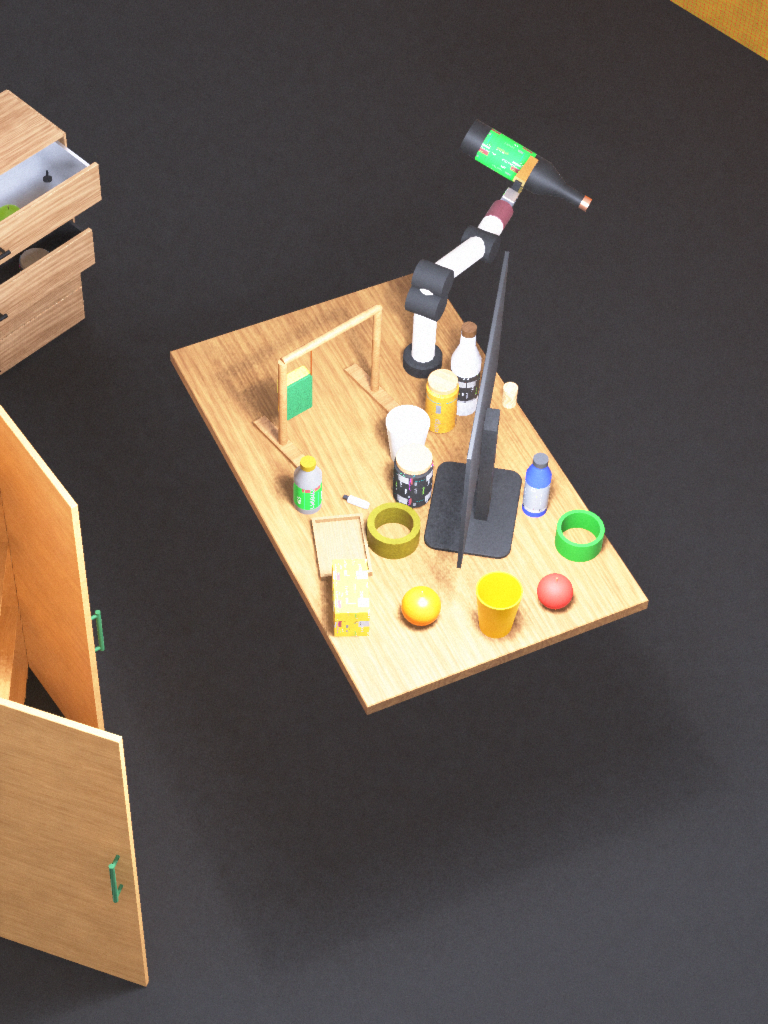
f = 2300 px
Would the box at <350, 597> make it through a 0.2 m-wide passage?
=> Yes.
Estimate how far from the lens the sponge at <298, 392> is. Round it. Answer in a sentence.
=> In this image, the depth of the sponge at <298, 392> is roughly 4.5 m.
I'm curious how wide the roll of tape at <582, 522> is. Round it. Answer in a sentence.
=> Width-wise, the roll of tape at <582, 522> comes in at 0.1 m.
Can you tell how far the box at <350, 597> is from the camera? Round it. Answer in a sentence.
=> The distance between the lens and the box at <350, 597> is 4.3 m.
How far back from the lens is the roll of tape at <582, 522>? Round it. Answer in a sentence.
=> The camera sees the roll of tape at <582, 522> at a depth of 4.5 m.
